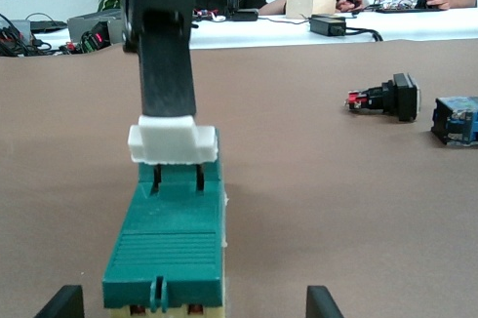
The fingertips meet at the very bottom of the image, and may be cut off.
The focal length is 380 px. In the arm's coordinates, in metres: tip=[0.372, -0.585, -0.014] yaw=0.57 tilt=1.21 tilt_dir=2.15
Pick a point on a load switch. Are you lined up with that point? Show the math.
Load switch: pixel (165, 254)
Spot straight below the gripper: (194, 307)
Gap right in the picture ~ -0.009 m
Gap up in the picture ~ -0.006 m, after correcting for the viewing angle (in raw pixels, the point is above the landing spot)
Picture right, in the arm's axes = (cos(yaw), sin(yaw)) = (cos(0.57), sin(0.57)) = (0.842, 0.540)
Picture up, in the arm's axes = (-sin(yaw), cos(yaw)) = (-0.540, 0.842)
Move = gap right * picture right + gap up * picture up = -0.009 * (0.842, 0.540) + (-0.006) * (-0.540, 0.842) = (-0.004, -0.010) m
Target = tip + move = (0.372, -0.585) + (-0.004, -0.010) = (0.368, -0.595) m
Distance to move = sqrt((-0.004)**2 + (-0.010)**2) = 0.011 m
Lined up (within 0.02 m)? 0.011 < 0.02, so yes
